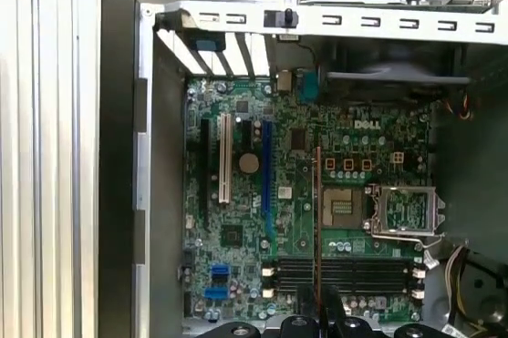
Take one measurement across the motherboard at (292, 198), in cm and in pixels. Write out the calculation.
Physical size ~ 24.5 cm
Endpoints: (184, 198), (433, 200)
Apparent size = sqrt((433 - 184)**2 + (200 - 198)**2) = 249 px
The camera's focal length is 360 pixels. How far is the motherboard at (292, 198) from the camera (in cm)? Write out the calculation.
Depth = focal length * physical size / apparent size = 360 * 24.5 / 249 = 35.4 cm
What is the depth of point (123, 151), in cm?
20.4
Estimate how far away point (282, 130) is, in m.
0.363
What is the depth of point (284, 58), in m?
0.297
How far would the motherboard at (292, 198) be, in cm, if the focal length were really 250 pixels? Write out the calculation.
Depth = focal length * physical size / apparent size = 250 * 24.5 / 249 = 24.6 cm
